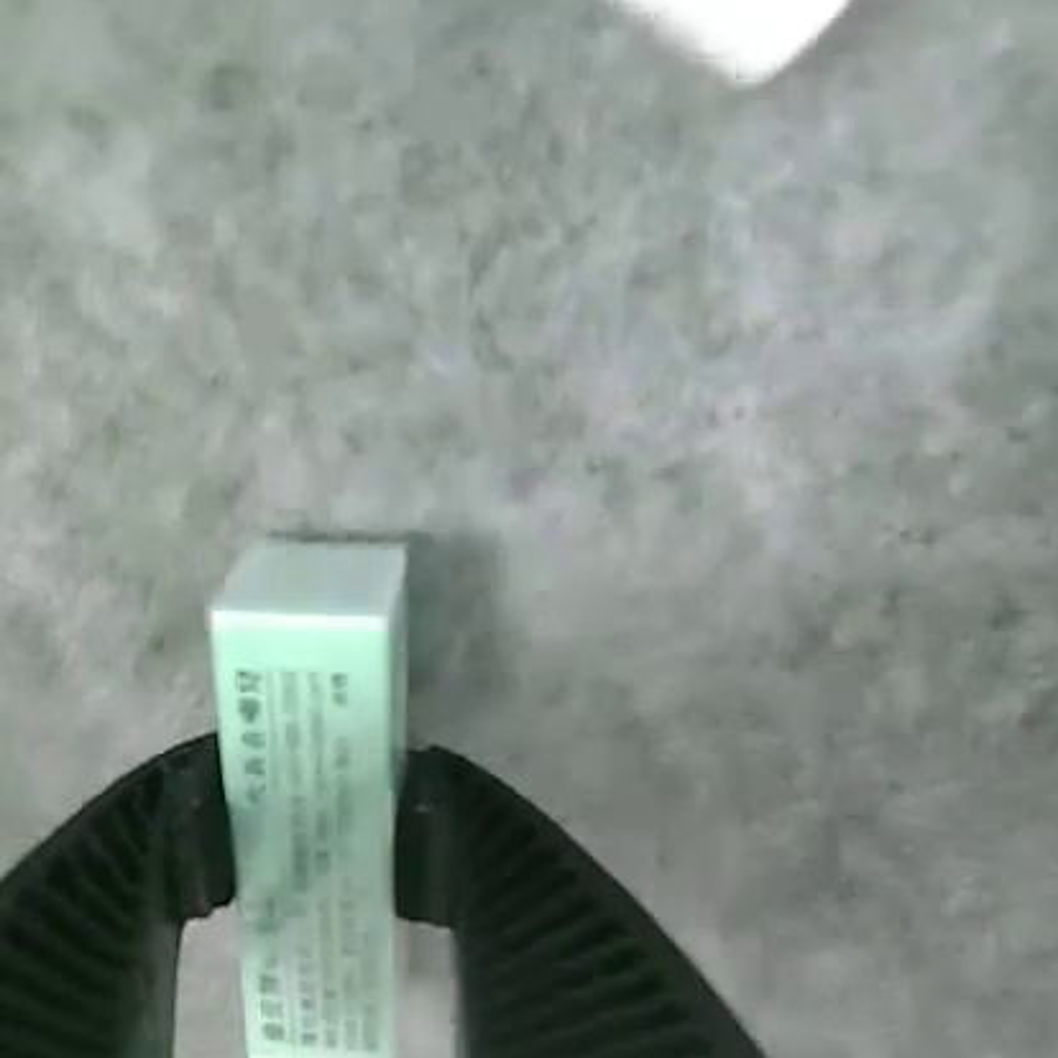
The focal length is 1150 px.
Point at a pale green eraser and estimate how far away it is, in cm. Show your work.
Location: (310, 859)
Edges: (231, 826), (394, 826)
Size in pixels = 394 − 231 = 163 px
True size ≈ 1.6 cm
Depth = focal length × true size / size in pixels = 1150 × 1.6 / 163 = 11.3 cm
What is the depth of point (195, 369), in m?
0.107
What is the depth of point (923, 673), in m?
0.117
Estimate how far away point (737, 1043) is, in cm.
8.5
